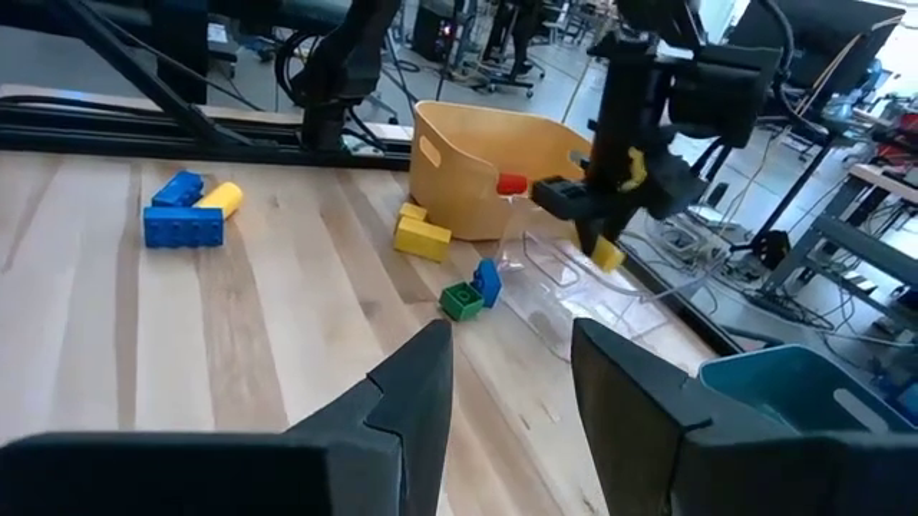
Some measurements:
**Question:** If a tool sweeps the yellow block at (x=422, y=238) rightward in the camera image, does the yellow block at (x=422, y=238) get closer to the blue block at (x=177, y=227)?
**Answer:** no

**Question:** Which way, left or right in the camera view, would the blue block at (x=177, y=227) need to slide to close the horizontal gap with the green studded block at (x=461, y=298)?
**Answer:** right

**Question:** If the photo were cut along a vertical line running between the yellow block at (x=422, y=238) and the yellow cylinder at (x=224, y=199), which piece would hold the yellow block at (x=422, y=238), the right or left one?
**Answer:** right

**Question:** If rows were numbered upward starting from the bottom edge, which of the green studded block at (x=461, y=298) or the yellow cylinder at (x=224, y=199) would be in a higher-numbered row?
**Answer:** the yellow cylinder

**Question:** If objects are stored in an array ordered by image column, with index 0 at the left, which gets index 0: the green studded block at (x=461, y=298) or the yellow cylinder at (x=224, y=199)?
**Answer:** the yellow cylinder

